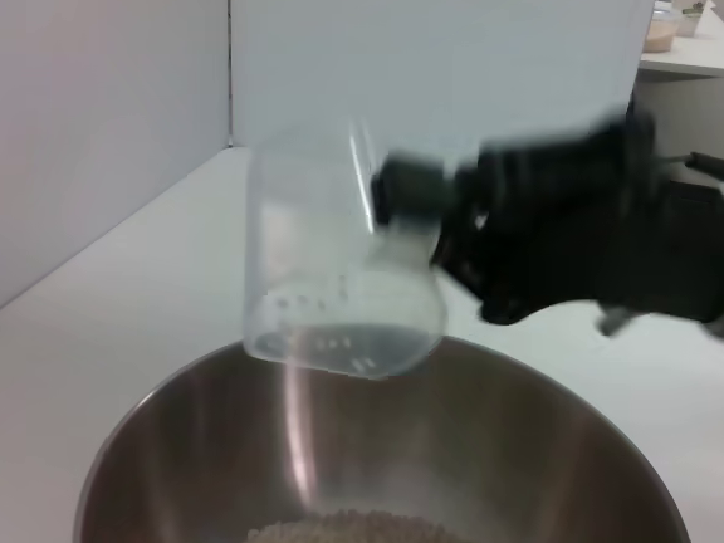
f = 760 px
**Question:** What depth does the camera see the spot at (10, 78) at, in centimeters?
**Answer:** 48.6 cm.

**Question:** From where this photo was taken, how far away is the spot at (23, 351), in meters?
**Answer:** 0.486 m.

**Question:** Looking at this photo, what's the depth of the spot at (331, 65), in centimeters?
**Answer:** 76.3 cm.

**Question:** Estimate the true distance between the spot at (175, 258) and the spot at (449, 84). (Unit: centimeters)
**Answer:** 31.8 cm.

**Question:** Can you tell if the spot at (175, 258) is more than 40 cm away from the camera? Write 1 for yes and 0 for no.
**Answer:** 1

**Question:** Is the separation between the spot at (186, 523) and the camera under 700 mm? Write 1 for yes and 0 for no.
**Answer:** 1

